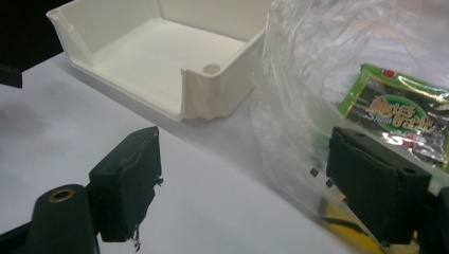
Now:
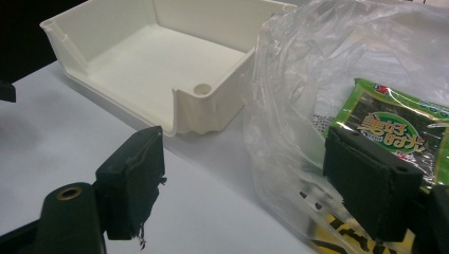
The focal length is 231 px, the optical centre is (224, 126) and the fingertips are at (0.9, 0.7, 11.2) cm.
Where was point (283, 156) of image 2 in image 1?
[293, 132]
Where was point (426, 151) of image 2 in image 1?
[435, 132]
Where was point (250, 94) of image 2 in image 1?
[260, 71]
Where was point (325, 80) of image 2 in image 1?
[331, 67]
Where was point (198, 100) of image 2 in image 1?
[207, 79]
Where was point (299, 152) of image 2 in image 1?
[311, 126]
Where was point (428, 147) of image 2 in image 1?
[437, 128]
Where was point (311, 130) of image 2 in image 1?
[324, 104]
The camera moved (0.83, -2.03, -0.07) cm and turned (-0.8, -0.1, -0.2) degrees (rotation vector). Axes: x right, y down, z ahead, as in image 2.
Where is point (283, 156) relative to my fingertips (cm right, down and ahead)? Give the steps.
In image 1: (293, 132)
Lens distortion: small
With the camera's turn undone = (293, 132) rotated by (0.8, 0.1, 0.2) degrees = (293, 129)
Parallax in y = 129 - 156 = -27 px
Pixels from centre = 129 - 126 = 3 px
Depth = (focal length · move down - pixels from centre · move ahead) / parallax = (231 · (-2.03) - 3 · (-0.07)) / (-27) = (-468.93 - (-0.21)) / (-27) = -468.72 / (-27) = 17.4 cm
Right of the camera = (x - centre x) · depth / focal length = (283 - 224) · 17.4 / 231 = 4.4 cm
Down from the camera = (y - centre y) · depth / focal length = (156 - 126) · 17.4 / 231 = 2.3 cm
Offset = (right, down, depth) - fingertips = (4.4, 2.3, 17.4) - (0.9, 0.7, 11.2) = (3.5, 1.6, 6.2) cm
Between the fingers? no
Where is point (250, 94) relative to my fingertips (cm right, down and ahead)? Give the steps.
In image 1: (260, 71)
Lens distortion: small
With the camera's turn undone = (260, 71) rotated by (0.8, 0.1, 0.2) degrees = (261, 68)
Parallax in y = 68 - 94 = -26 px
Pixels from centre = 68 - 126 = -58 px
Depth = (focal length · move down - pixels from centre · move ahead) / parallax = (231 · (-2.03) - (-58) · (-0.07)) / (-26) = (-468.93 - 4.06) / (-26) = -472.99 / (-26) = 18.2 cm
Right of the camera = (x - centre x) · depth / focal length = (250 - 224) · 18.2 / 231 = 2.0 cm
Down from the camera = (y - centre y) · depth / focal length = (94 - 126) · 18.2 / 231 = -2.5 cm
Offset = (right, down, depth) - fingertips = (2.0, -2.5, 18.2) - (0.9, 0.7, 11.2) = (1.1, -3.2, 7.0) cm
Between the fingers? no
